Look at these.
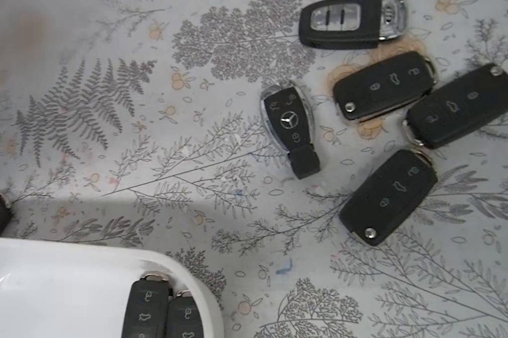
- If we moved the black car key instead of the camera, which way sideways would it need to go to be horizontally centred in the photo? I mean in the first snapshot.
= left
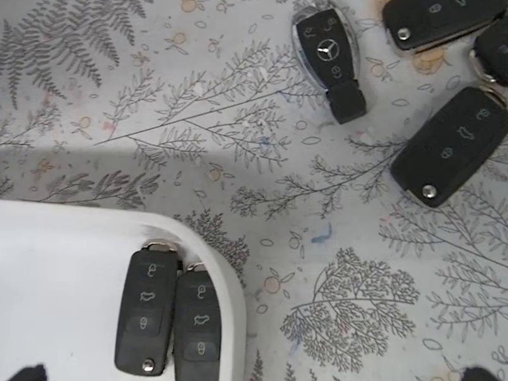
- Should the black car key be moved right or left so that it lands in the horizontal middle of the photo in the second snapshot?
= left
